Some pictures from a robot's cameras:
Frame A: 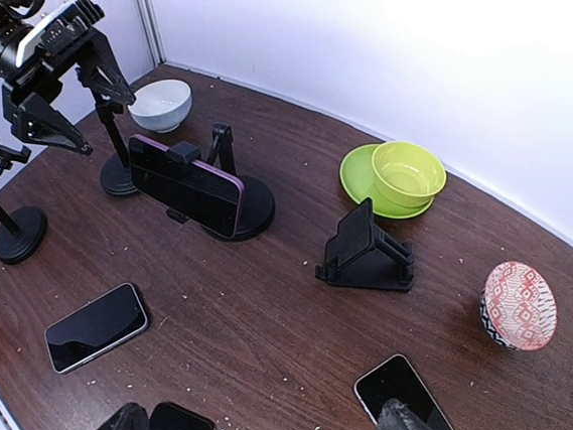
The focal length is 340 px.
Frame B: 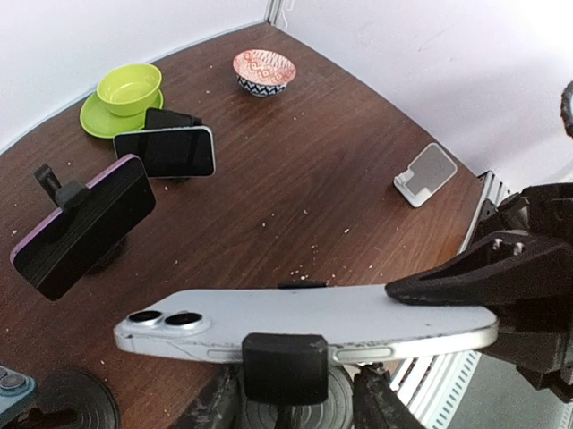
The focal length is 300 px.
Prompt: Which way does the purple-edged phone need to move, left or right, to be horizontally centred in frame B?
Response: right

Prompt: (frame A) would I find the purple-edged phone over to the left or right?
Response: left

